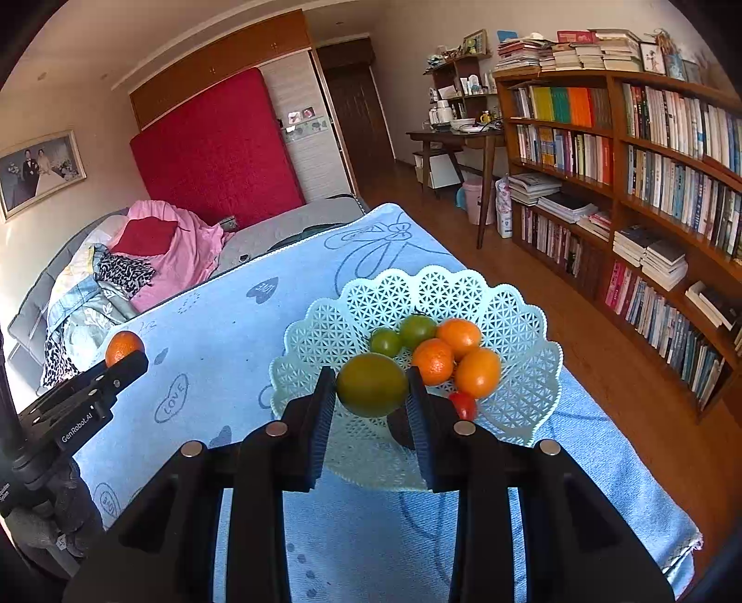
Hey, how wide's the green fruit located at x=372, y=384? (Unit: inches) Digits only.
1.1
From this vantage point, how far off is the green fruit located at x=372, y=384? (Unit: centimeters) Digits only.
10.9
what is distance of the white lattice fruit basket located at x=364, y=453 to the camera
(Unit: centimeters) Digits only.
17.3
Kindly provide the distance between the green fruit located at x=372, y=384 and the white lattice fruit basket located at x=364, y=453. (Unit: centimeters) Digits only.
9.4
